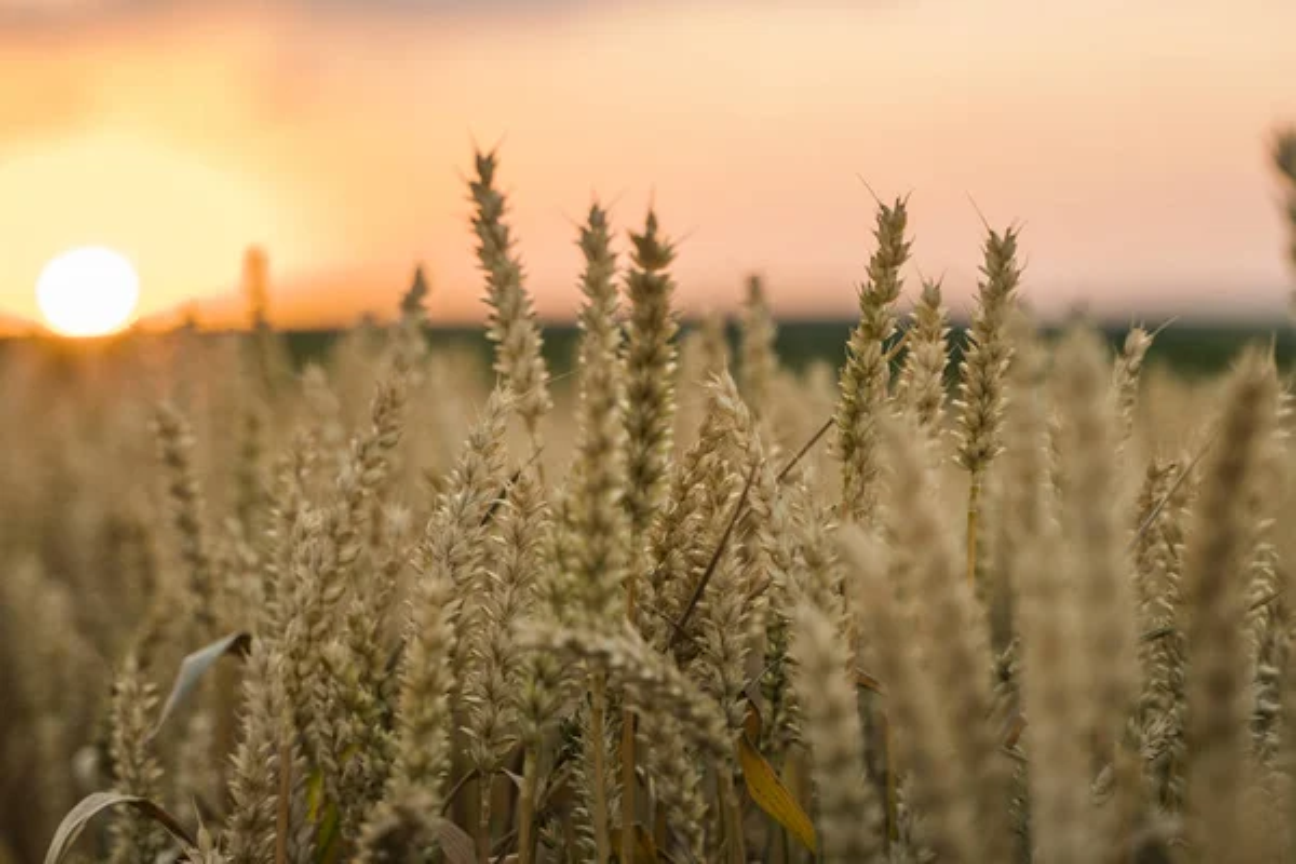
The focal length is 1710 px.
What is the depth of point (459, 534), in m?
0.556
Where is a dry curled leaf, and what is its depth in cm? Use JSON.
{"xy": [774, 793], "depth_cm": 56.7}
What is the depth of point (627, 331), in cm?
52.3
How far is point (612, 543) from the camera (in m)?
0.497
